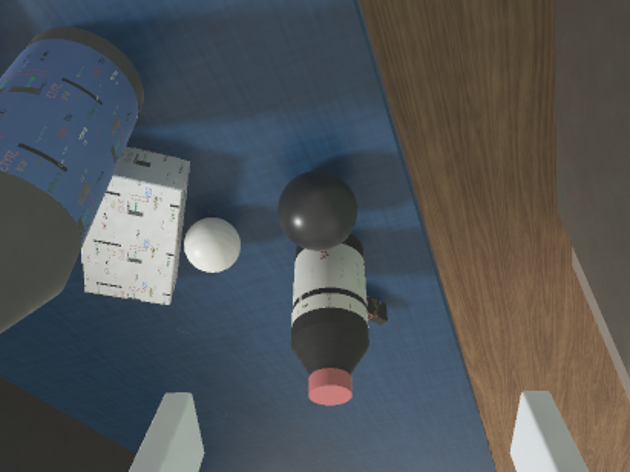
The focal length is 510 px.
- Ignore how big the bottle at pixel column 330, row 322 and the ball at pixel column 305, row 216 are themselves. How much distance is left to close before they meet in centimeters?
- approx. 1.8 centimeters
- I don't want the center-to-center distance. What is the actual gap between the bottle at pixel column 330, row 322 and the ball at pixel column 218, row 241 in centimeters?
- approx. 4.7 centimeters
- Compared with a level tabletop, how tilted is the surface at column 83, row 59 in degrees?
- approx. 90°
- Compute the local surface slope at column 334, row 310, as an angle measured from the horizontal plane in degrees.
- approx. 90°
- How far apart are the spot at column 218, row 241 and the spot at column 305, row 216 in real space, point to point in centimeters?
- approx. 8.1 centimeters
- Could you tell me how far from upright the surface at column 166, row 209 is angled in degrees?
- approx. 90°
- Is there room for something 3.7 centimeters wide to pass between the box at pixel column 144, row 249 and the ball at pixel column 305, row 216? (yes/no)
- yes
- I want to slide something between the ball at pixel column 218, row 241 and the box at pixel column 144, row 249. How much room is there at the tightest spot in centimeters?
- approx. 0.5 centimeters
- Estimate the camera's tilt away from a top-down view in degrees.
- approx. 46°
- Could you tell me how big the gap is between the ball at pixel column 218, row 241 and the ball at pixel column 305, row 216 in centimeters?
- approx. 4.4 centimeters
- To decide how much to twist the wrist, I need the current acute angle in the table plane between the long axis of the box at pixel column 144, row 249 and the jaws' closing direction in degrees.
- approx. 71°
